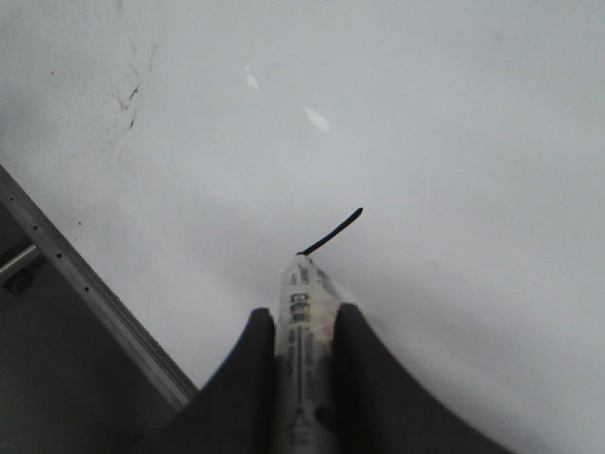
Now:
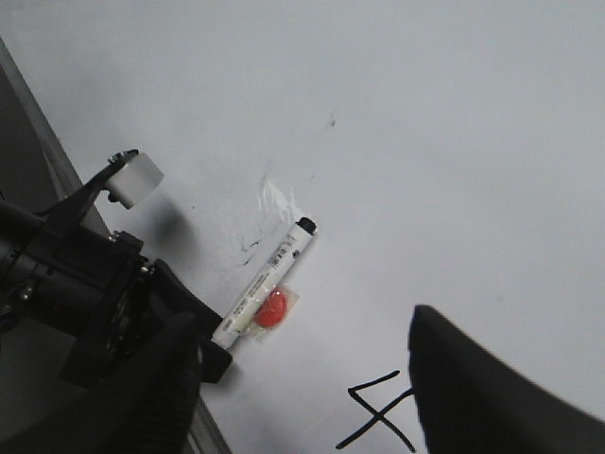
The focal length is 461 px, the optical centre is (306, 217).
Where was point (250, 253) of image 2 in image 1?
[132, 108]
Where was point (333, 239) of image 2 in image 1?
[228, 46]
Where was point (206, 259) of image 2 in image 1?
[87, 138]
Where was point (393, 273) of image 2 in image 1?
[322, 64]
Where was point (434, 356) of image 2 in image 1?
on the gripper
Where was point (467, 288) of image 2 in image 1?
[435, 42]
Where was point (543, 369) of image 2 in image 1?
[581, 131]
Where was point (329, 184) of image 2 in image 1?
out of view
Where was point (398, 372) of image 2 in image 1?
[360, 207]
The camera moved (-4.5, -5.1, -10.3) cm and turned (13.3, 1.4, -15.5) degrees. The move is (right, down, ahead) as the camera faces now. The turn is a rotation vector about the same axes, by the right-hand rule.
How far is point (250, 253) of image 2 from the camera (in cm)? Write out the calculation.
Same point in image 1: (132, 108)
Lens distortion: small
Without the rotation = (132, 108) rotated by (-13.3, -1.4, 15.5) degrees = (146, 173)
Disparity in x = 146 - 250 = -104 px
Pixels from centre = 146 - 306 = -160 px
Depth = (focal length · move right - pixels from centre · move ahead) / disparity = (461 · (-4.5) - (-160) · (-10.3)) / (-104) = (-2074.5 - 1648) / (-104) = -3722.5 / (-104) = 35.8 cm
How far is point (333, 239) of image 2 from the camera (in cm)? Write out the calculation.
Same point in image 1: (228, 46)
Lens distortion: small
Without the rotation = (228, 46) rotated by (-13.3, -1.4, 15.5) degrees = (253, 144)
Disparity in y = 144 - 239 = -95 px
Pixels from centre = 144 - 217 = -73 px
Depth = (focal length · move down - pixels from centre · move ahead) / disparity = (461 · (-5.1) - (-73) · (-10.3)) / (-95) = (-2351.1 - 751.9) / (-95) = -3103 / (-95) = 32.7 cm
